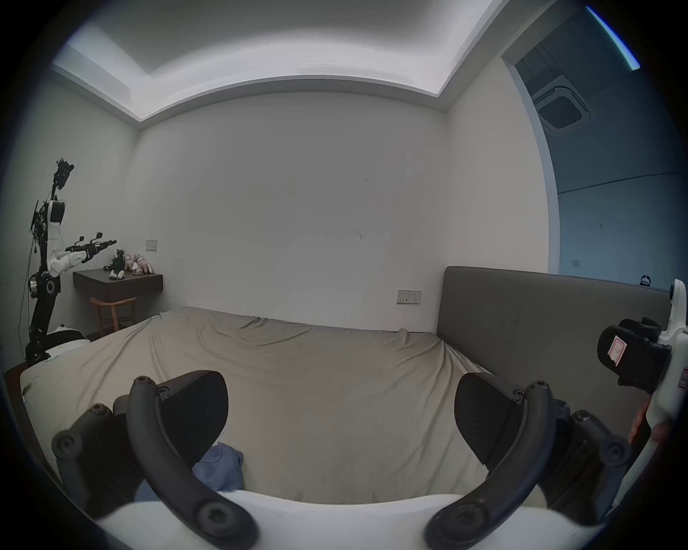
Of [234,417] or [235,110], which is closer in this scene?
[234,417]

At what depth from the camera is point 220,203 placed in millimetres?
1276

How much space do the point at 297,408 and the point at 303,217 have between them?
44.30 inches

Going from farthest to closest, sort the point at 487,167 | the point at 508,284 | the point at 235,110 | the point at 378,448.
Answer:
the point at 235,110, the point at 487,167, the point at 508,284, the point at 378,448

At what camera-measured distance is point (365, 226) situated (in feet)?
4.391

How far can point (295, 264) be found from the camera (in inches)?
52.81

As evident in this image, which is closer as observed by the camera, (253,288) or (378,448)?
(378,448)

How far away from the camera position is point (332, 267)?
4.441 feet

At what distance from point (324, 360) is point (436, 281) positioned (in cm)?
97.5

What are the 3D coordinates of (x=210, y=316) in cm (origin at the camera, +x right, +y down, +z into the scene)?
(-93.6, 28.4, 120.9)

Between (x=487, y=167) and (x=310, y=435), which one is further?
(x=487, y=167)

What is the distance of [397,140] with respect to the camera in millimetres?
1289

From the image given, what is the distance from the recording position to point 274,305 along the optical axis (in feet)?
4.462

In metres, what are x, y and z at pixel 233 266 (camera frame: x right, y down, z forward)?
(-0.797, -0.064, 1.323)

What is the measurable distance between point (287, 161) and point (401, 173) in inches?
32.45

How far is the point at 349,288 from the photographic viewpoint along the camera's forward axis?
4.497ft

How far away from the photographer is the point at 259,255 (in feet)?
4.348

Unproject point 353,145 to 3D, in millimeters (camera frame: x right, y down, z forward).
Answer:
(67, -944, 1282)

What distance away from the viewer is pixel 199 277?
1317 millimetres

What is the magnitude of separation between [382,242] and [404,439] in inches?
45.24

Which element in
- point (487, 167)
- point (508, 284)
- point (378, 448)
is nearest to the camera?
point (378, 448)

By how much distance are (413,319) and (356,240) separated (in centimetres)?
70.5

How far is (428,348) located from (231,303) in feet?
4.496
